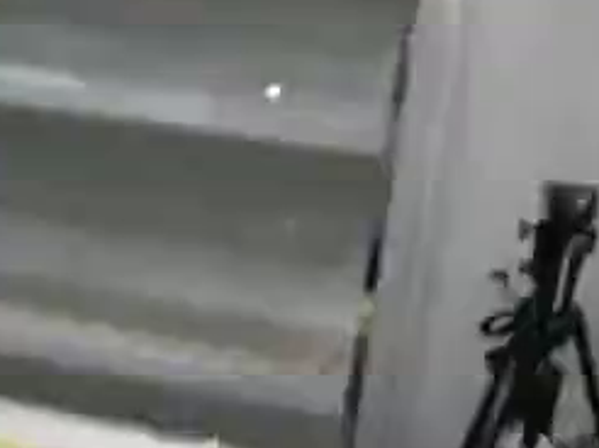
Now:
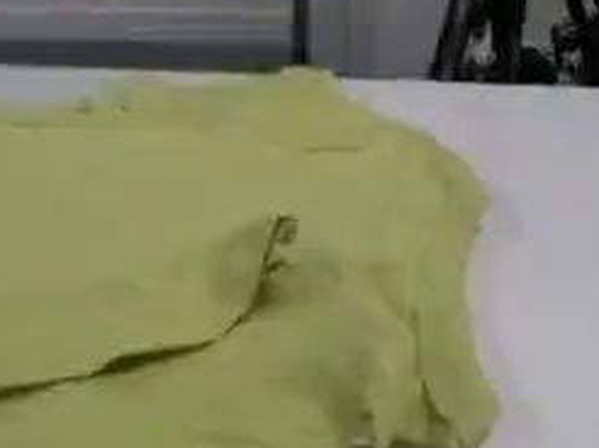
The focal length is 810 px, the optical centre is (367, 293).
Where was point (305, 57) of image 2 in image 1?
[356, 432]
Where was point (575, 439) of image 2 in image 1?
out of view
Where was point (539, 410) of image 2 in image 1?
out of view
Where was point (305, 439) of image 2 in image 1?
out of view
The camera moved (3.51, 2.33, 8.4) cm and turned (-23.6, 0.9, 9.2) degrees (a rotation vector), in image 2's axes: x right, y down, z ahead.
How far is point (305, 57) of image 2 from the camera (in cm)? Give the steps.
Same point in image 1: (356, 432)
Lens distortion: small
With the camera's turn undone = (356, 432) rotated by (23.6, -0.9, -9.2) degrees = (338, 96)
Shift in y = 96 - 57 = 39 px
Pixels from centre = 96 - 293 = -197 px
Depth = (focal length * move down - pixels from centre * move ahead) / shift = (810 * 2.33 - (-197) * 8.4) / 39 = (1887.3 - (-1654.8)) / 39 = 3542.1 / 39 = 90.8 cm
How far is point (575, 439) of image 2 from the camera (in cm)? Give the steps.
Same point in image 1: out of view, so can't triangulate
Estimated depth: about 24.0 cm
